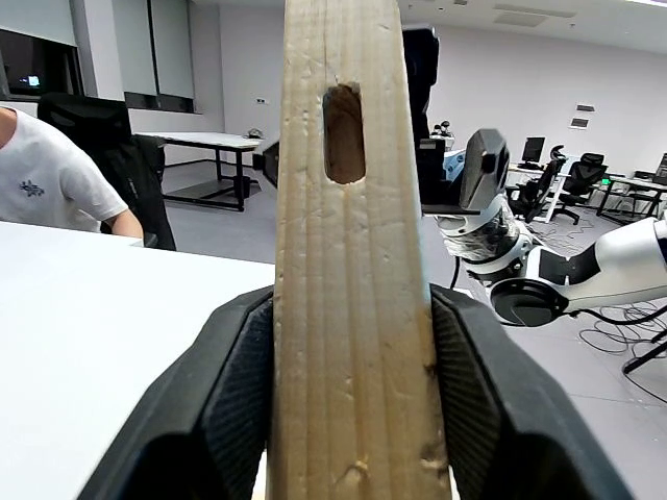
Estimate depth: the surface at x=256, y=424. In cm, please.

That's 7 centimetres.

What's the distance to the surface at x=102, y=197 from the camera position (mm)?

Its depth is about 874 millimetres.

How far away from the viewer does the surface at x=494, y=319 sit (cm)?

About 7 centimetres from the camera.

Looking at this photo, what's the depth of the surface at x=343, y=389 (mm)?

73 millimetres, roughly.

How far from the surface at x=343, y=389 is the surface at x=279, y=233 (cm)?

~4 centimetres

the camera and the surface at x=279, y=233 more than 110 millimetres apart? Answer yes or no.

no

